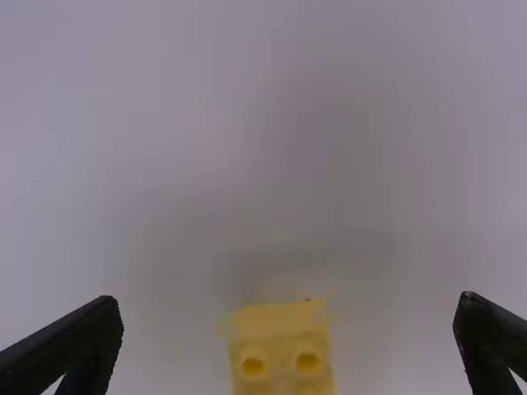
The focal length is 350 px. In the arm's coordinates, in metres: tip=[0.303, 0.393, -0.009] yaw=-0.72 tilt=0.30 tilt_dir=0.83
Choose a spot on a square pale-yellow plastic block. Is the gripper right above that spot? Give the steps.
Square pale-yellow plastic block: pixel (280, 341)
Going straight down, the gripper lands at: (286, 277)
Offset right in the image ≈ -0.001 m
Offset up in the image ≈ -0.011 m
Image right, in the arm's axes = (cos(yaw), sin(yaw)) = (cos(-0.72), sin(-0.72)) = (0.752, -0.659)
Image up, in the arm's axes = (-sin(yaw), cos(yaw)) = (0.659, 0.752)
Move = offset right × image right + offset up × image up = -0.001 × (0.752, -0.659) + (-0.011) × (0.659, 0.752) = (-0.008, -0.008) m
New position = tip + move = (0.303, 0.393) + (-0.008, -0.008) = (0.295, 0.385) m
Distance to move = √((-0.008)² + (-0.008)²) = 0.011 m
Lined up (within 0.02 m)? 0.011 < 0.02, so yes
